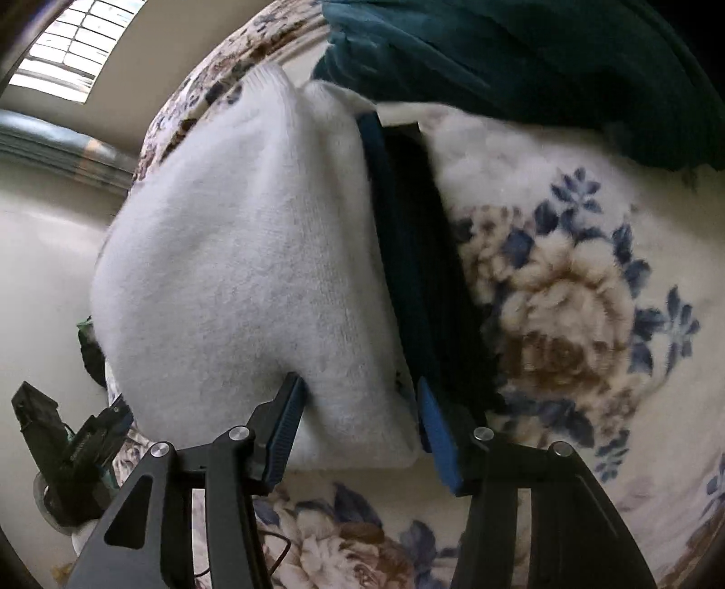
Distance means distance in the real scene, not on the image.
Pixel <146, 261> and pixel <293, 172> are 11.1 centimetres apart.
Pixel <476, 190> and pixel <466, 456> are 18.5 centimetres apart.
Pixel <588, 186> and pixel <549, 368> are 13.7 centimetres apart.
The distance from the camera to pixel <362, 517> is 19.7 centimetres.
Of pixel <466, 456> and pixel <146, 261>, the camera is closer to pixel <466, 456>.
